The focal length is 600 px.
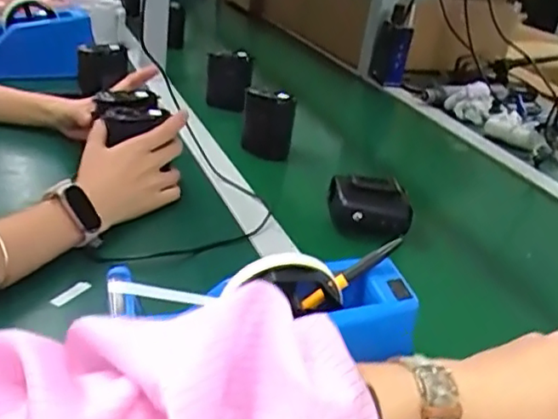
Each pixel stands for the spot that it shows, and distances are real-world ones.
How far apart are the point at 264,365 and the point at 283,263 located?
11.6cm

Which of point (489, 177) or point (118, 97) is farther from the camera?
point (489, 177)

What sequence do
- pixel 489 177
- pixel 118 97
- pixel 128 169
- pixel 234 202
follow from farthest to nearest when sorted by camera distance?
pixel 489 177
pixel 234 202
pixel 118 97
pixel 128 169

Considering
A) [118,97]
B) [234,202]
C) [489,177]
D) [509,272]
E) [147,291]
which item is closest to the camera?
[147,291]

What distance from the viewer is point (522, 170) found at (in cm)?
89.5

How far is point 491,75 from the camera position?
135.6 centimetres

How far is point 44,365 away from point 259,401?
0.298 ft

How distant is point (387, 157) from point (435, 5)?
13.10 inches

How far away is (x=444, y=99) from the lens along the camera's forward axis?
44.63 inches

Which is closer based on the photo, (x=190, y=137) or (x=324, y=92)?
(x=190, y=137)

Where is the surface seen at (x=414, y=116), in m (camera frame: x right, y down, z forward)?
(0.281, -0.193, 1.249)

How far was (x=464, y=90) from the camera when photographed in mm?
1105

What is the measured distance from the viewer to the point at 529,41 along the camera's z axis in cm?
163.3

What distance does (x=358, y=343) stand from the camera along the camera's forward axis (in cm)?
38.8

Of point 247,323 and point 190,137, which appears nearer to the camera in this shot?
point 247,323

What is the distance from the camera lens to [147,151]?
2.032ft

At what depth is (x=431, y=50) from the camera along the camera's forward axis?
4.287 feet

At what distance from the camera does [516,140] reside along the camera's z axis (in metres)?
0.979

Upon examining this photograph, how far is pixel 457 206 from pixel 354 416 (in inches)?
41.92

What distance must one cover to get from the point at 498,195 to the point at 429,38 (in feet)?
1.191

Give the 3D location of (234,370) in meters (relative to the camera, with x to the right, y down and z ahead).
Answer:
(-0.020, 0.072, 0.271)

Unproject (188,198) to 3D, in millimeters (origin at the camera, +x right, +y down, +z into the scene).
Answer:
(-99, -12, 663)

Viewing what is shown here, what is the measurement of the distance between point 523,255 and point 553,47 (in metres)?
1.013
